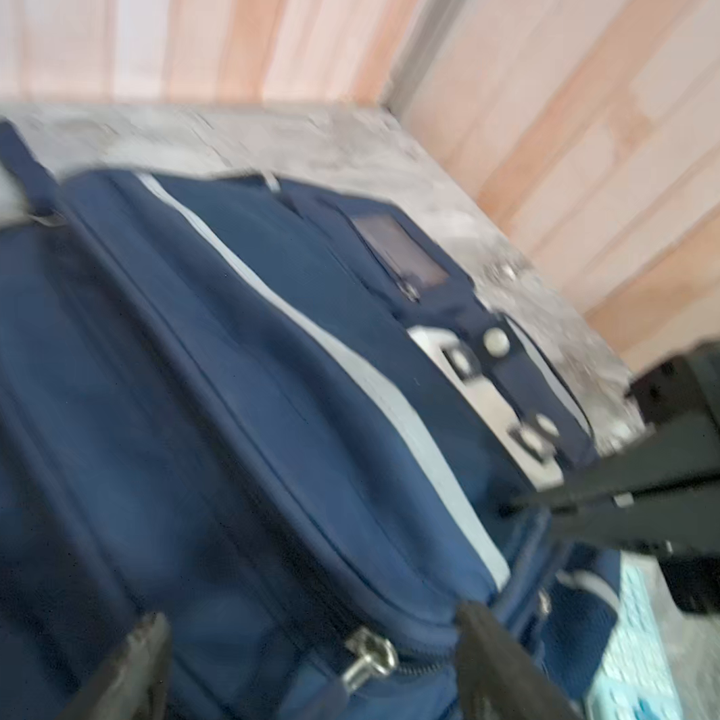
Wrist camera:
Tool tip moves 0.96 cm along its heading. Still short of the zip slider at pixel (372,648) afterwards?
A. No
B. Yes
B
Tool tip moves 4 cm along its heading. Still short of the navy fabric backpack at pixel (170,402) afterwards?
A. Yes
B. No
A
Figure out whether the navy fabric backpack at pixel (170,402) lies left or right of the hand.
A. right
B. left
B
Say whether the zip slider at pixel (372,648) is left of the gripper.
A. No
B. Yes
A
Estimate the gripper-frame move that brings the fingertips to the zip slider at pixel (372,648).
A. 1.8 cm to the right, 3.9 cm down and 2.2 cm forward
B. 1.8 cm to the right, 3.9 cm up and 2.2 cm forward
A
